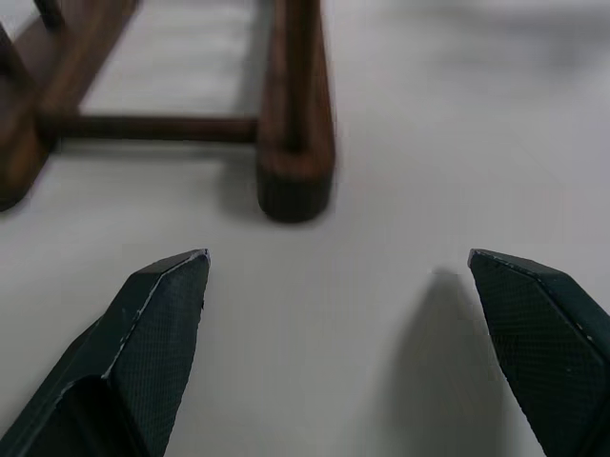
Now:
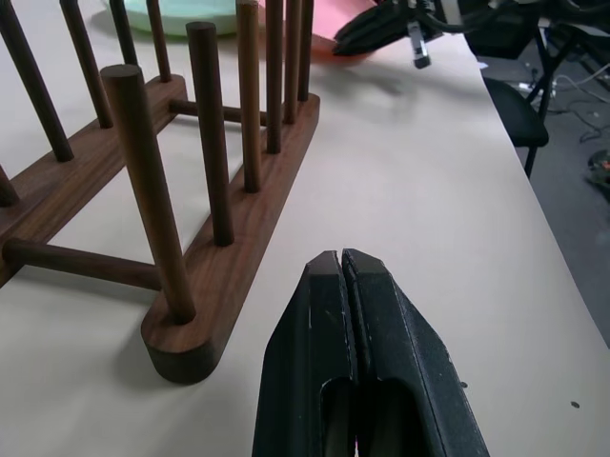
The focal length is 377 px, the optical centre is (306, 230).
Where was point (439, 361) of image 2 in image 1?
on the gripper
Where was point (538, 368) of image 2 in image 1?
out of view
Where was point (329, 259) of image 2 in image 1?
on the gripper
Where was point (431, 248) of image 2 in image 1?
out of view
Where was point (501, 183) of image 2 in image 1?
out of view
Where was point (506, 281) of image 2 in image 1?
out of view
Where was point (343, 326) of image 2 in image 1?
on the gripper
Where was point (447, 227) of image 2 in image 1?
out of view
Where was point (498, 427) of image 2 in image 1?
out of view
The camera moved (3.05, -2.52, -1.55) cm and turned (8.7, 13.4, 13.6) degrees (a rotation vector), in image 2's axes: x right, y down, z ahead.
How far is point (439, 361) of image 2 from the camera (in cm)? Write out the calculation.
Match in image 1: it moves with the camera, so can't triangulate
Depth ≈ 6.3 cm
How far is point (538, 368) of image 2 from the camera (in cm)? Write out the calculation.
Match in image 1: out of view, so can't triangulate
Depth ≈ 13.4 cm
